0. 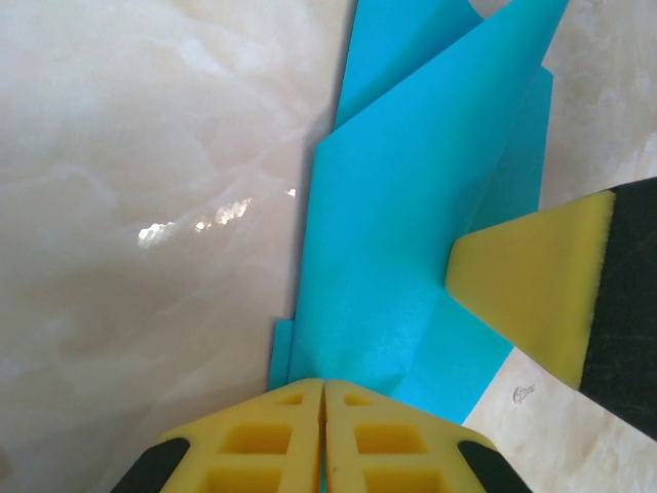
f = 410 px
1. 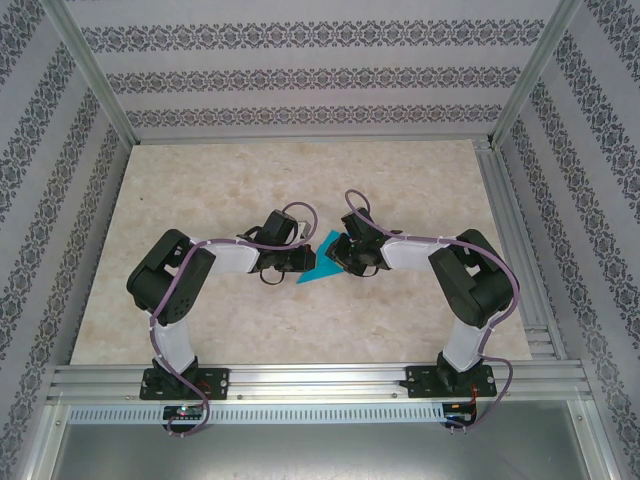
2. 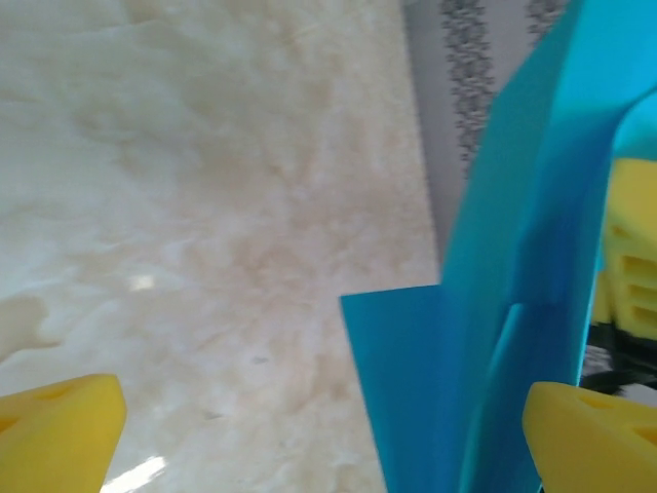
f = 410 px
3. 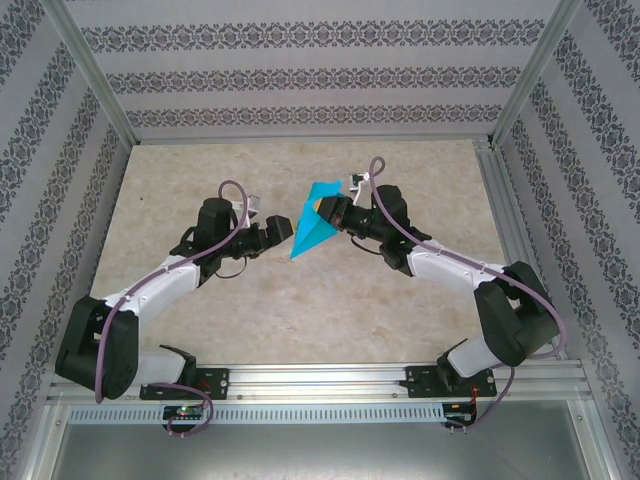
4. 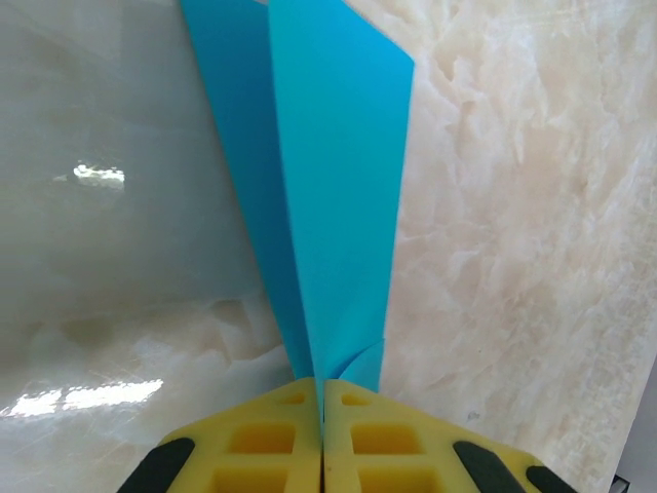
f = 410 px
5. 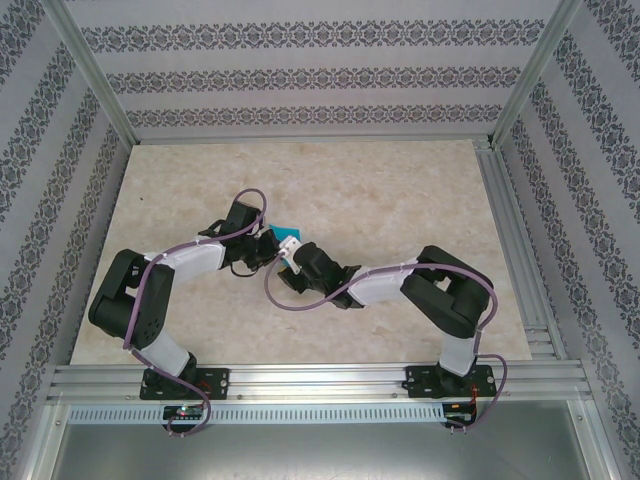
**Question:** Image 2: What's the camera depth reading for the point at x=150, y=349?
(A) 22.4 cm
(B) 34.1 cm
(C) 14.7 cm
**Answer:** (A)

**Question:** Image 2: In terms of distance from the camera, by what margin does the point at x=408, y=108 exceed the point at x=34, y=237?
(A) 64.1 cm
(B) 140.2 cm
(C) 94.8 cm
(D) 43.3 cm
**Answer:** (D)

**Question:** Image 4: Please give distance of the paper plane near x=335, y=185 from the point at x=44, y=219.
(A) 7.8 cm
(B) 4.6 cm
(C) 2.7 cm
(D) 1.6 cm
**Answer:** (A)

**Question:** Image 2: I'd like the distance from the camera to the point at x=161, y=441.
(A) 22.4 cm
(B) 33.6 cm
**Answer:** (A)

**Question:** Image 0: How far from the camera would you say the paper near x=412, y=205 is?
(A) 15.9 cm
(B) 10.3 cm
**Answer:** (B)

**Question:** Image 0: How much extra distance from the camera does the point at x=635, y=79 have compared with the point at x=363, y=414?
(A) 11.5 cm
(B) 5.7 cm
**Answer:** (A)

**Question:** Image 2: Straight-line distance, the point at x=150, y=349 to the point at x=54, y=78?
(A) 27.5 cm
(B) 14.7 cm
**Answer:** (B)

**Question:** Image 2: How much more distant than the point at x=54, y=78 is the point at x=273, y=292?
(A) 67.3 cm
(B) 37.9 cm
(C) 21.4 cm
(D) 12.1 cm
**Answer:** (D)

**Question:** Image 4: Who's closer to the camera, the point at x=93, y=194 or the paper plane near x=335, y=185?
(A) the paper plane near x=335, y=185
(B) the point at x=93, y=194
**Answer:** (B)

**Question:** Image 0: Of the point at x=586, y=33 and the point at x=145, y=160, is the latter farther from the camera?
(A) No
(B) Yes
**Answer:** (A)

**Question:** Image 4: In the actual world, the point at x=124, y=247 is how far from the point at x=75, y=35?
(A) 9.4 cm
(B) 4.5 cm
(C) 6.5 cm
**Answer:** (B)

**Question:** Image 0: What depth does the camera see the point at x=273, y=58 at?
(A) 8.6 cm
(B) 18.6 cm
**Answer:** (A)

